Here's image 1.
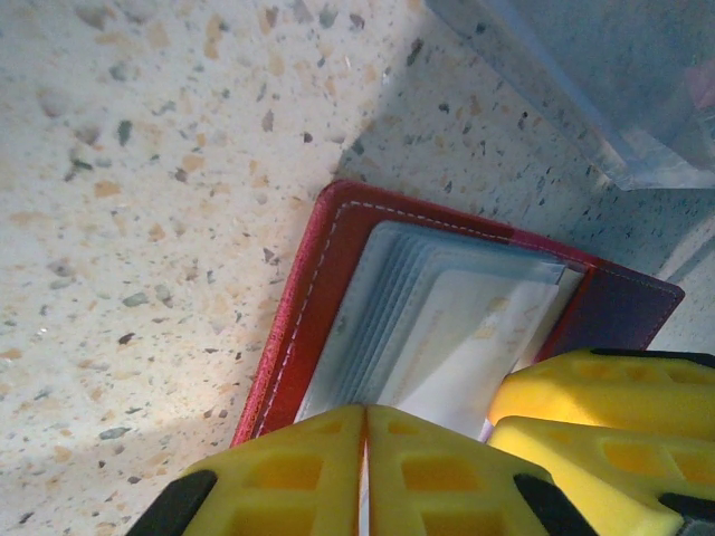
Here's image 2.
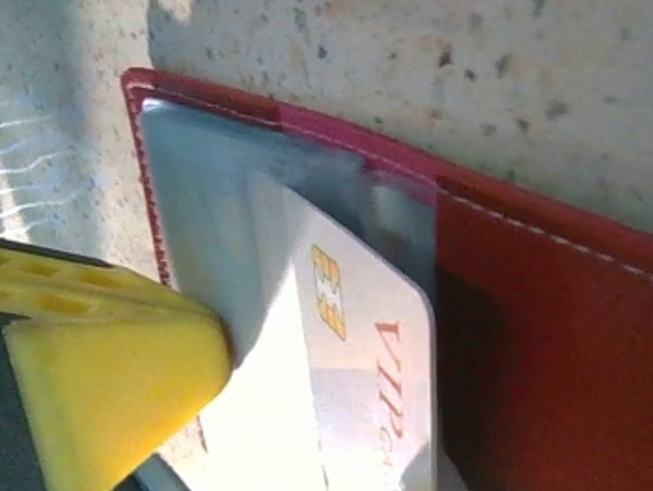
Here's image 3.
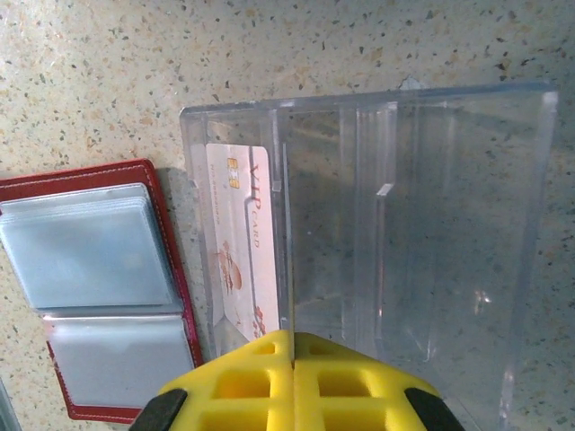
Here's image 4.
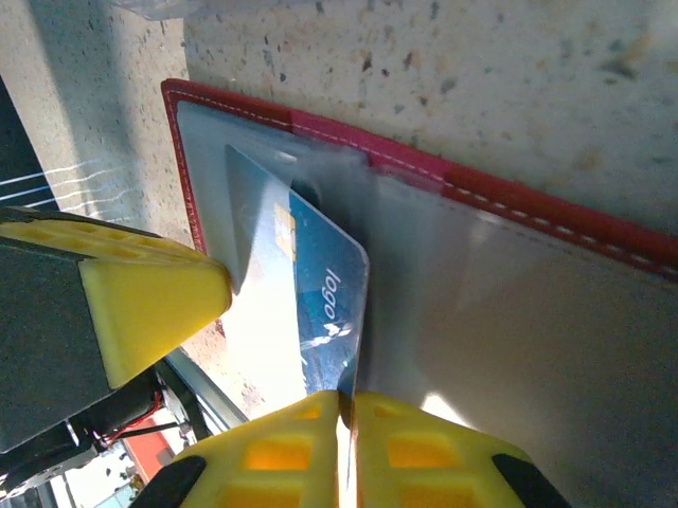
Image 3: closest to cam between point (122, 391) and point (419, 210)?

point (419, 210)

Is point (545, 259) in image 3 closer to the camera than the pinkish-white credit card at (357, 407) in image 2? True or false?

False.

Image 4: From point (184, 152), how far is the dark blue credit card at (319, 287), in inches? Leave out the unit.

2.5

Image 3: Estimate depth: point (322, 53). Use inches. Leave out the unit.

5.5

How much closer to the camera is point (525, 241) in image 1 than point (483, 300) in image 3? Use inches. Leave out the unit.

1.8

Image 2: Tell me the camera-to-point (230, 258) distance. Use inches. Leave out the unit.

5.3

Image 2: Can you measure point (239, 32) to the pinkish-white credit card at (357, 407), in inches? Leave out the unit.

2.6

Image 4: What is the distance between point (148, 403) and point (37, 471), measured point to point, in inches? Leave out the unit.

3.5

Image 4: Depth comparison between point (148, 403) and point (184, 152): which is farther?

point (148, 403)

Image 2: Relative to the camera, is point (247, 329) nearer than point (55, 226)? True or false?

True.

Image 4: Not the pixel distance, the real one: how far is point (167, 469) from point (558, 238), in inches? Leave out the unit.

2.5

